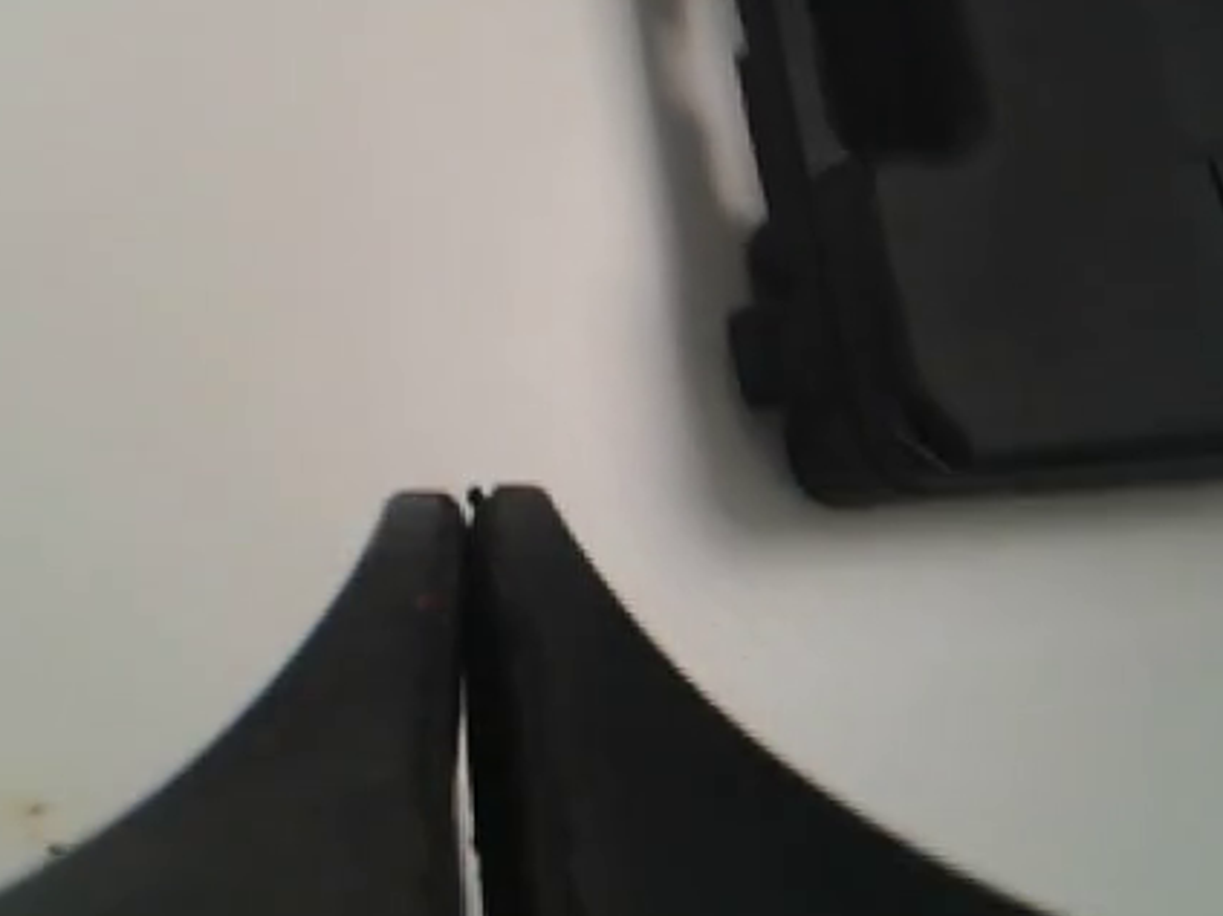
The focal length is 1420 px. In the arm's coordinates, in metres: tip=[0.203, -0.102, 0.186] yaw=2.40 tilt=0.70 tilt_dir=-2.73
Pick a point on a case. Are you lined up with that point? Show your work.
Case: pixel (1068, 79)
Spot straight below the gripper: (153, 666)
Gap right in the picture: about 0.217 m
Gap up in the picture: about 0.146 m
Picture right, in the arm's axes = (cos(yaw), sin(yaw)) = (cos(2.40), sin(2.40)) = (-0.737, 0.675)
Picture up, in the arm's axes = (-sin(yaw), cos(yaw)) = (-0.675, -0.737)
Move = gap right * picture right + gap up * picture up = 0.217 * (-0.737, 0.675) + 0.146 * (-0.675, -0.737) = (-0.258, 0.039) m
Goal = tip + move = (0.203, -0.102) + (-0.258, 0.039) = (-0.055, -0.063) m
Length of the move = sqrt((-0.258)^2 + 0.039^2) = 0.261 m
Lined up (within 0.02 m)? 0.261 >= 0.02, so no
